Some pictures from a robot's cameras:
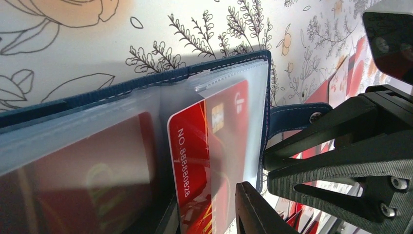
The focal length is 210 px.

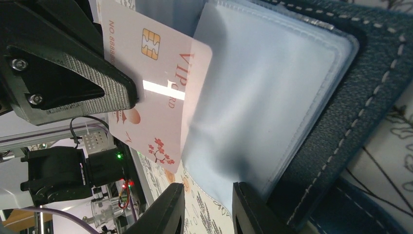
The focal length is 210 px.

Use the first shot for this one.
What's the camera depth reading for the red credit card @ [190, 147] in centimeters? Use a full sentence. Along the camera's viewing axis, the red credit card @ [190, 147] is 7.4 cm out.
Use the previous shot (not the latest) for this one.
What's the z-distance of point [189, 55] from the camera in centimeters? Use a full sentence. The estimated depth of point [189, 55] from the camera is 8.5 cm.
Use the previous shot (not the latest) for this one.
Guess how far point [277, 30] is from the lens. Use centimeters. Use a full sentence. Point [277, 30] sits 12.4 cm from the camera.
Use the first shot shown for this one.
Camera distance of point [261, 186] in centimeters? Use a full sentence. The depth of point [261, 186] is 15.6 cm.
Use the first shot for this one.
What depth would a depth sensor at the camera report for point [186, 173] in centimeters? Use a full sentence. Point [186, 173] has a depth from the camera of 7.5 cm.
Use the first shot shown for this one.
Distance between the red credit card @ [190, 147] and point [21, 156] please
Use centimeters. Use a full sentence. The distance separating the red credit card @ [190, 147] and point [21, 156] is roughly 4.5 cm.
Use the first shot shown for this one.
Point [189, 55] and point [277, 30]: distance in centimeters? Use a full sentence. The straight-line distance between point [189, 55] and point [277, 30] is 6.7 cm.
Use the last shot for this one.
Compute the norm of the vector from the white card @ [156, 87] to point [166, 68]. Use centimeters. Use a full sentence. Point [166, 68] lies at a distance from the white card @ [156, 87] of about 1.2 cm.
